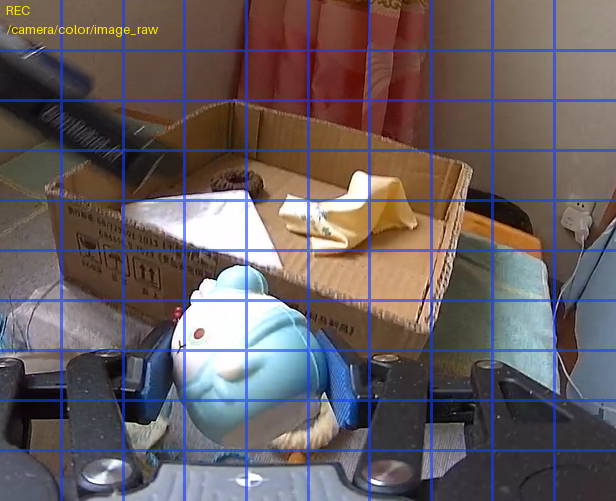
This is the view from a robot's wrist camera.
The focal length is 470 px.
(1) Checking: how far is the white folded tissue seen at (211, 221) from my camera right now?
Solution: The white folded tissue seen at (211, 221) appears at a camera distance of 365 mm.
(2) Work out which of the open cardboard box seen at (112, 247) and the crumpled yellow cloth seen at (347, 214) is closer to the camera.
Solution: Comparing how far the open cardboard box seen at (112, 247) and the crumpled yellow cloth seen at (347, 214) are from the camera, the nearer is the open cardboard box.
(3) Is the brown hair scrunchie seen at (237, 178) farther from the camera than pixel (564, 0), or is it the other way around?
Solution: In this photo, of the brown hair scrunchie seen at (237, 178) and pixel (564, 0), the more distant one is pixel (564, 0).
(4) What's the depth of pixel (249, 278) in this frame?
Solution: Measured from the camera, pixel (249, 278) is 135 mm away.
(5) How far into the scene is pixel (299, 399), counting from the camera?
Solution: The depth of pixel (299, 399) is 111 mm.
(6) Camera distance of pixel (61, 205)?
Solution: Pixel (61, 205) has a depth from the camera of 276 mm.
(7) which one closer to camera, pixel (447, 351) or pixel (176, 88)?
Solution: Of pixel (447, 351) and pixel (176, 88), the one in front from the camera's view is pixel (447, 351).
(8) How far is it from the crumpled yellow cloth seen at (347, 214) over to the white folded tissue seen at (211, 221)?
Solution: From the crumpled yellow cloth seen at (347, 214) to the white folded tissue seen at (211, 221) it is 107 mm.
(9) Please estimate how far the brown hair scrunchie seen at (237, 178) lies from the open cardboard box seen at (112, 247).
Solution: The distance separating the brown hair scrunchie seen at (237, 178) and the open cardboard box seen at (112, 247) is roughly 174 mm.
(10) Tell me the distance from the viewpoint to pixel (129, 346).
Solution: The distance from the camera to pixel (129, 346) comes out to 278 mm.
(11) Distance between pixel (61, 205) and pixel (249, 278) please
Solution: Going straight from pixel (61, 205) to pixel (249, 278) covers 203 mm.
